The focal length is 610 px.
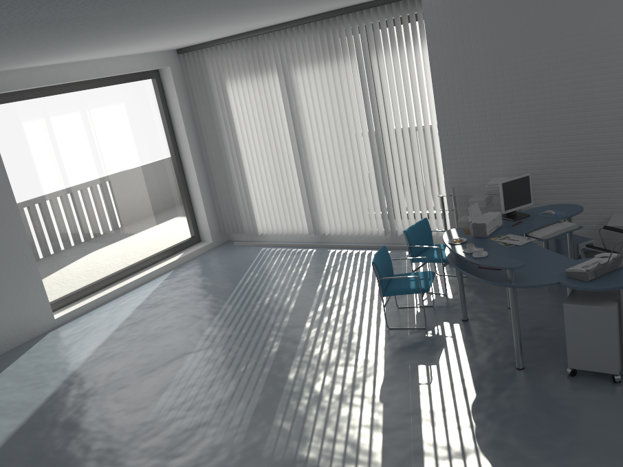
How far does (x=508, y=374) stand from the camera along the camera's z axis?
482cm

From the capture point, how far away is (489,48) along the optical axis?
22.4 feet

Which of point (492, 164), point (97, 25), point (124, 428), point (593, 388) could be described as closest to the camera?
point (593, 388)

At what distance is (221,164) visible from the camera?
32.1ft

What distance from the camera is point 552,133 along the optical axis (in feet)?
22.1

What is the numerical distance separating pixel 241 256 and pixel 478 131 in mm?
4051

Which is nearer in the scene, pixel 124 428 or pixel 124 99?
pixel 124 428

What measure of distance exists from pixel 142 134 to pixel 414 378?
620cm

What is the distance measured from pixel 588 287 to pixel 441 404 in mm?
1367

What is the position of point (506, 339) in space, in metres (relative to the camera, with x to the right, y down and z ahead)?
(1.72, 0.94, 5.37)

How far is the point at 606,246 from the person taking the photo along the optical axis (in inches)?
225

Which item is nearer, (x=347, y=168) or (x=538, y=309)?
(x=538, y=309)

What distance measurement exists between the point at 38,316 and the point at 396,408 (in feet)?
16.7

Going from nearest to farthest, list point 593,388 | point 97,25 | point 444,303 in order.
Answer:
point 593,388 → point 97,25 → point 444,303

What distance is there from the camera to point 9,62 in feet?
20.9

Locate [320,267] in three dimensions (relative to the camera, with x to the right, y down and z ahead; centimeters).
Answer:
(12, 46, 817)

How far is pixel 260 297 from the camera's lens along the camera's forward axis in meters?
7.53

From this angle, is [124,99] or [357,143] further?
[124,99]

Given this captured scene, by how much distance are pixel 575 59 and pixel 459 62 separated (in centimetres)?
126

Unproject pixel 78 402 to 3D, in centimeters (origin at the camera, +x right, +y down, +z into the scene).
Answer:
(-220, 159, 575)

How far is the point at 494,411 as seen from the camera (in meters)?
4.39

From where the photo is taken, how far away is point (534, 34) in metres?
6.52

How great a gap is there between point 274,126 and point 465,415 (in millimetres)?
5664
